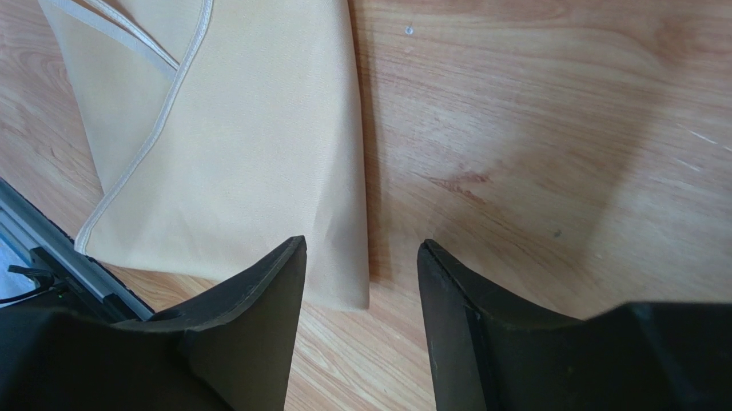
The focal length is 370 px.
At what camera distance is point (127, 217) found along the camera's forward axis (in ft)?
0.87

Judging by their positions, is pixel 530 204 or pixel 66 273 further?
pixel 66 273

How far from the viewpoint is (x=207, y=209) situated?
0.733 feet

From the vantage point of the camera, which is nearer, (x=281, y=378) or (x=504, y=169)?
(x=281, y=378)

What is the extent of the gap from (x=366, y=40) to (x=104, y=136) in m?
0.24

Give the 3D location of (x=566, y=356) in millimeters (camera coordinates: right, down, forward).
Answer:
(26, 19, 45)

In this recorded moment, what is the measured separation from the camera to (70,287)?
1.258ft

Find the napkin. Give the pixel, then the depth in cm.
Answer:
[241, 128], 19.5 cm

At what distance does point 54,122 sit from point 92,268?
14.7cm

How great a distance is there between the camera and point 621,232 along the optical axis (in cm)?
11.6

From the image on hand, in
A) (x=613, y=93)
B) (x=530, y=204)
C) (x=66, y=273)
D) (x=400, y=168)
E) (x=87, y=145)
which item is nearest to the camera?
(x=613, y=93)

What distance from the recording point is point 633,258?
116 millimetres

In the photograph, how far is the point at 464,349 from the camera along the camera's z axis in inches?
3.14

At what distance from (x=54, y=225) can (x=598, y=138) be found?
1.660 ft

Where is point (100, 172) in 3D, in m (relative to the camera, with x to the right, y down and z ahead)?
(-0.207, -0.026, 0.290)

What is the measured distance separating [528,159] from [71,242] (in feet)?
1.52

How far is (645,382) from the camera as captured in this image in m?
0.03

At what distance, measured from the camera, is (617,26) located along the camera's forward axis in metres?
0.10
